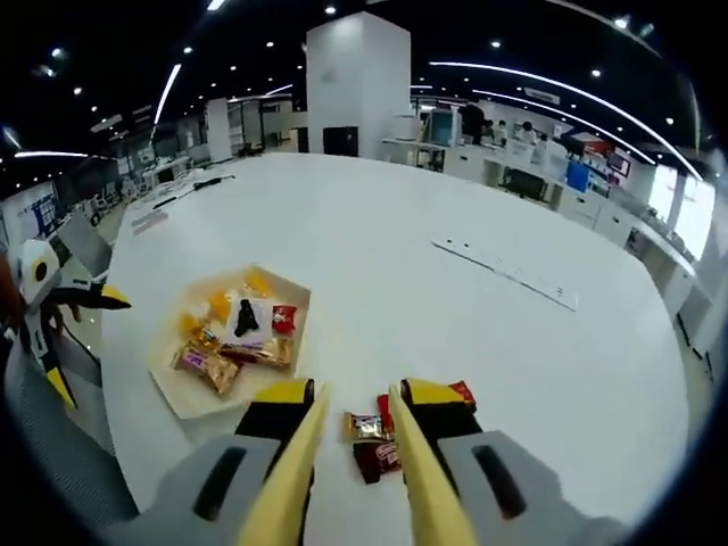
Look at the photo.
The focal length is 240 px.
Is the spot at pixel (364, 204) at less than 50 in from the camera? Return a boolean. true
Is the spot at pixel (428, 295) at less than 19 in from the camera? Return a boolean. true
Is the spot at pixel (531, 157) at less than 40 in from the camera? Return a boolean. false
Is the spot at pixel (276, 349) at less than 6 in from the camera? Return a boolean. false
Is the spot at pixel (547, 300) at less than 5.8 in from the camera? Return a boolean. false
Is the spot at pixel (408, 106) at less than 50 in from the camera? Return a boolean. false
